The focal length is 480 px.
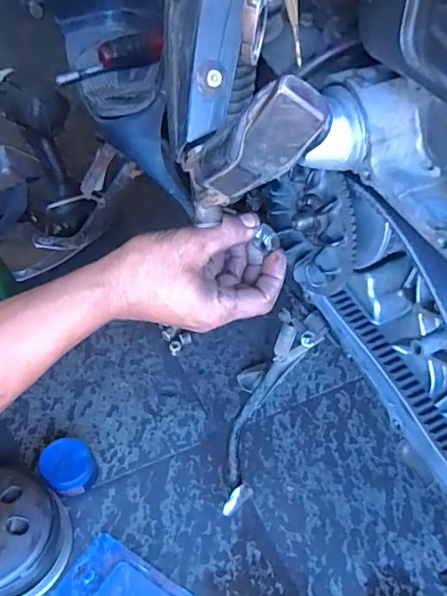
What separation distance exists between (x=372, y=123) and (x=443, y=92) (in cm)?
4.9

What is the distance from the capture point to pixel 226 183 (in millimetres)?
270

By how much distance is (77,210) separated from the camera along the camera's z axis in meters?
0.806

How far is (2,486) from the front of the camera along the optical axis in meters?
0.467

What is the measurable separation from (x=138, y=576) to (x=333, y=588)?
21.0 centimetres

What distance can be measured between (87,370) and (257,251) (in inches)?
14.60

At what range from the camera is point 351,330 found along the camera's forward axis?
0.406 m

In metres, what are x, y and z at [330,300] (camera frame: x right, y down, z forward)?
(0.089, 0.012, 0.423)

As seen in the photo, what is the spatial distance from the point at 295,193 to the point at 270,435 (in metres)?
0.323

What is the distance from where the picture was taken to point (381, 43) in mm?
296

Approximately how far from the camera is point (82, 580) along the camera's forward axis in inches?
18.37

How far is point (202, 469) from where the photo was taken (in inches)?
22.13

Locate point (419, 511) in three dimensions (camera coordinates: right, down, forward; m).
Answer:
(0.225, 0.255, 0.530)

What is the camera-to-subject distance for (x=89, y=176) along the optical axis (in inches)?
24.20

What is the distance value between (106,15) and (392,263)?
60.0 cm

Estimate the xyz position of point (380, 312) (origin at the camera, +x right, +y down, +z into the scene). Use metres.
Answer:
(0.131, 0.022, 0.420)

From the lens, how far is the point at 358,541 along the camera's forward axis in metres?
0.505
